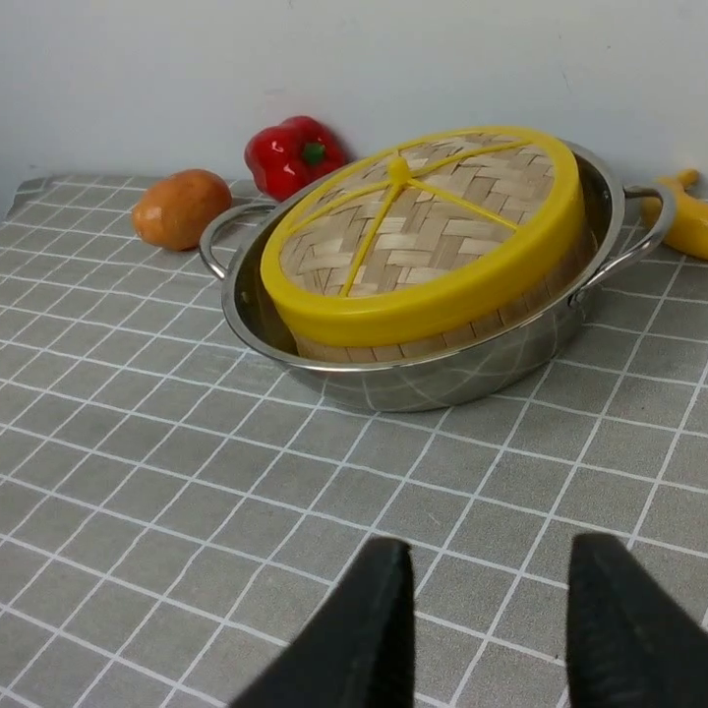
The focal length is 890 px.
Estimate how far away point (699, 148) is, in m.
0.693
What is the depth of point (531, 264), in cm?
53.0
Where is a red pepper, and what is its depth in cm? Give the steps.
Location: (295, 153)
Endpoints: (254, 176), (329, 132)
Size in the image = √((329 - 254)² + (176 - 132)²) = 87 px
Actual size ≈ 8.0 cm
Distance = focal length × actual size / size in the image = 890 × 8.0 / 87 = 81.8 cm
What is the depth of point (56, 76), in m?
0.921
